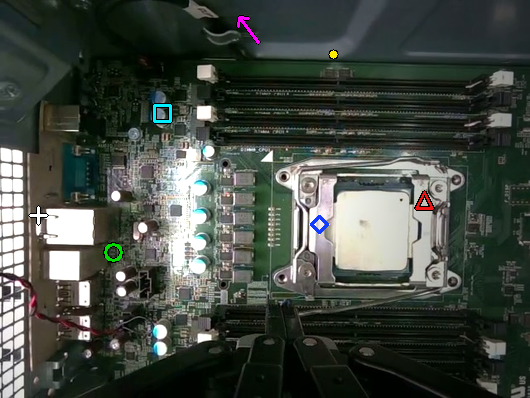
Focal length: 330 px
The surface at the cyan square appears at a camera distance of 17.0 centimetres.
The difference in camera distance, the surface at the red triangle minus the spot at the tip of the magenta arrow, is 2.7 centimetres.
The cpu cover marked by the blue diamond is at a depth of 17.3 centimetres.
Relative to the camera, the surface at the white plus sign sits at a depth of 15.0 centimetres.
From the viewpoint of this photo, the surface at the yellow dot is 17.4 centimetres away.
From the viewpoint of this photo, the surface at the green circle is 18.1 centimetres away.
